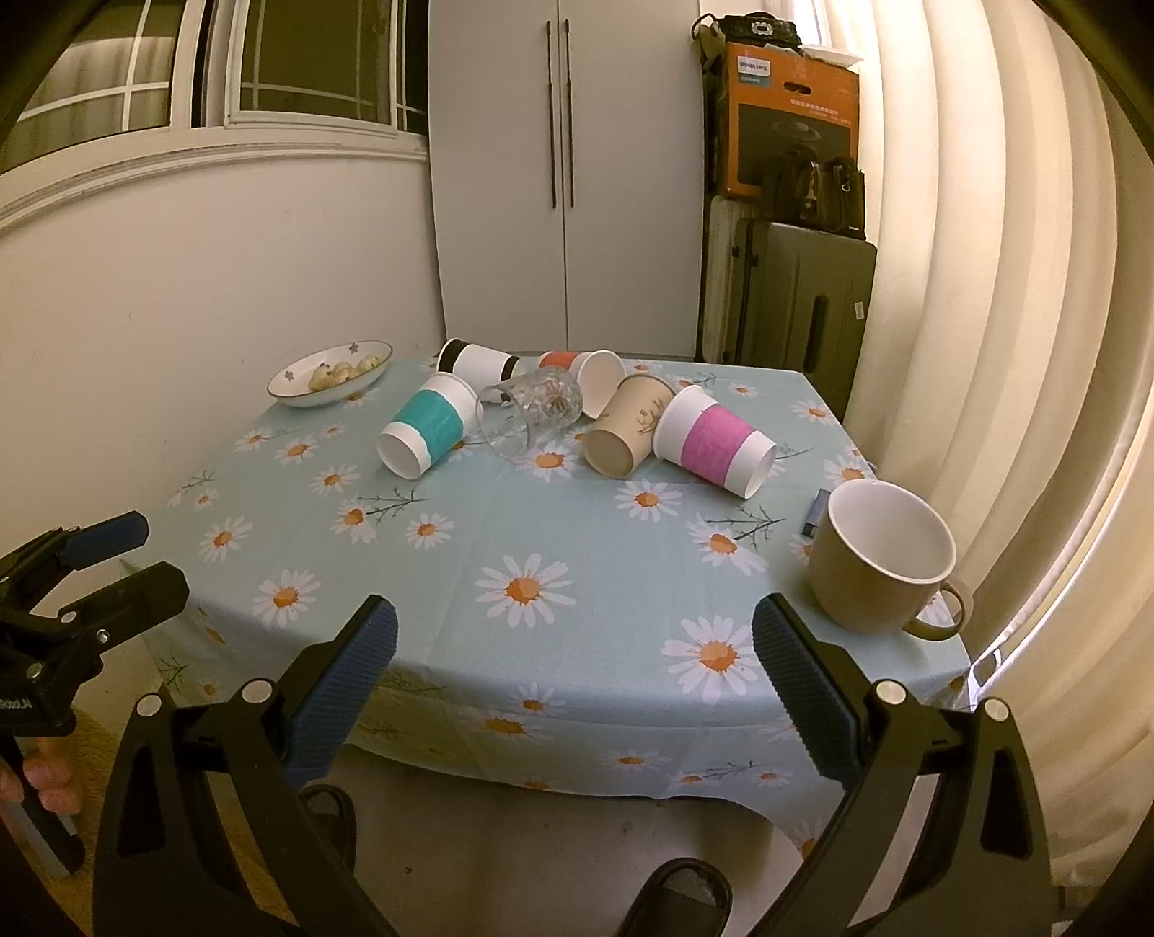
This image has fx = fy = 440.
Input: Looking at the plain tan paper cup at 625,436, how wide is it?
Output: Around 5.1 cm.
Input: closer to camera: the teal-banded cup at 426,434 or the orange-banded cup at 586,375?
Output: The teal-banded cup.
Input: I'm trying to figure out if the pink-banded cup at 713,440 or the black-banded cup at 477,362 is closer to the camera. Which?
Output: The pink-banded cup.
Input: Before I go further, how long is the plain tan paper cup at 625,436?
Output: Around 10.4 cm.
